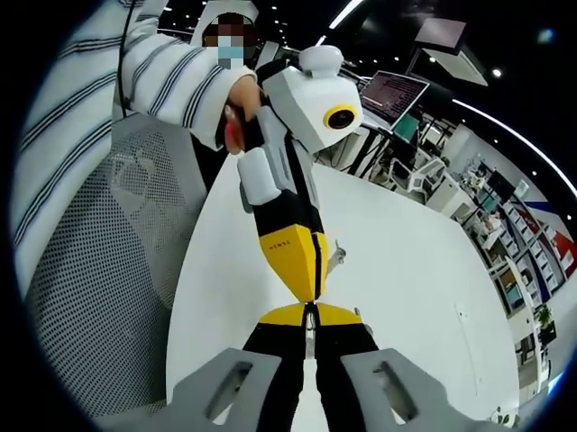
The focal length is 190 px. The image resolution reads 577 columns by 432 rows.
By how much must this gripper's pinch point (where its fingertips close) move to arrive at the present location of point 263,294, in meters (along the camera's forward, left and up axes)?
(0.091, 0.049, -0.029)

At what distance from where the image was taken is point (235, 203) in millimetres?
307

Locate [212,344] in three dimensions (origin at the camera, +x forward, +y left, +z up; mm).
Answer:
(151, 91, -128)

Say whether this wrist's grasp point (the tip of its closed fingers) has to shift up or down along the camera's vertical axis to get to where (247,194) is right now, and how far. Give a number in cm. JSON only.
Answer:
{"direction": "up", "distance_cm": 7.7}

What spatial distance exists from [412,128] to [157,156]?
1.861m

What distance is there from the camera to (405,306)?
27.8cm

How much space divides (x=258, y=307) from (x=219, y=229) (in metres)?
0.126

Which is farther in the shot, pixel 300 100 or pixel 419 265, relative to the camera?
pixel 419 265

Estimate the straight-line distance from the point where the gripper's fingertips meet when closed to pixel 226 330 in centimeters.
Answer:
10.9

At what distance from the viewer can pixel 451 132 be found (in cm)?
385.9

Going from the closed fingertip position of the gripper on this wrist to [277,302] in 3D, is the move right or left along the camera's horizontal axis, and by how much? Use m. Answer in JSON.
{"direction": "left", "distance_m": 0.032}

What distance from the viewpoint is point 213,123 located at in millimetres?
136

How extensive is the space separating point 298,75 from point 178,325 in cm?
25.5

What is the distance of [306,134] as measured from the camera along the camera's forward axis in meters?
0.145

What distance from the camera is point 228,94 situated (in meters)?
0.126

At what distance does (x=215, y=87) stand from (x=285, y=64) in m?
0.065

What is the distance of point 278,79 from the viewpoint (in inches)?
4.49

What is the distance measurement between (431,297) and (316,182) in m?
0.381

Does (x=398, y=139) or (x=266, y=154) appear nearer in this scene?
(x=266, y=154)

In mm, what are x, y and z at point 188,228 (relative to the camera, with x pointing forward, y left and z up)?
(254, 169, -12)

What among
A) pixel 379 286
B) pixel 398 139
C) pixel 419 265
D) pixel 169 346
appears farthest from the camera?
pixel 398 139

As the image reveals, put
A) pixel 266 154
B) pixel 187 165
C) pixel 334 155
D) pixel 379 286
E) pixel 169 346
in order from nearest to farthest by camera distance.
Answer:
pixel 266 154 < pixel 169 346 < pixel 187 165 < pixel 379 286 < pixel 334 155

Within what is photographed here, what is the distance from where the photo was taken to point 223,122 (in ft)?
0.468

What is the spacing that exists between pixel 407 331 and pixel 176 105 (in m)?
0.420

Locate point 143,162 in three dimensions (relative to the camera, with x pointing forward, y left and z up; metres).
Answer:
(0.151, 0.173, 0.064)

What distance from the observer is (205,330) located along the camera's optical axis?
0.518 ft
